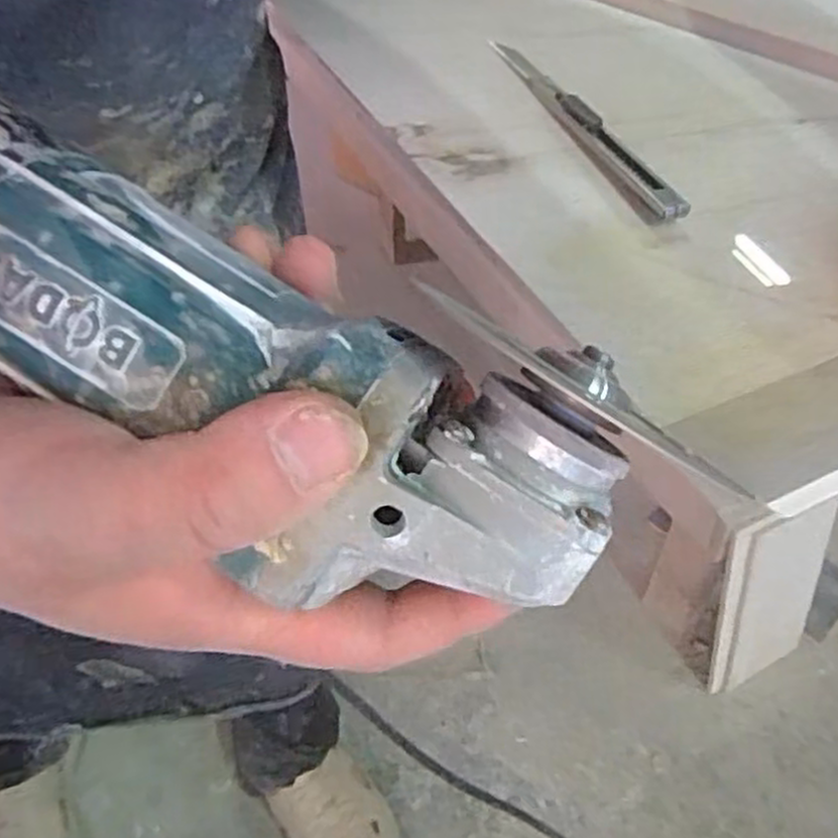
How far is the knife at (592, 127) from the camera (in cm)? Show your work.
Opposite edges: (491, 41), (675, 220)
Actual size across the line of sight ≈ 10.8 cm
Size in the image = sqrt((675 - 491)^2 + (220 - 41)^2) = 257 px
Focal length ≈ 790 px
Depth = focal length * actual size / size in the image = 790 * 10.8 / 257 = 33.2 cm
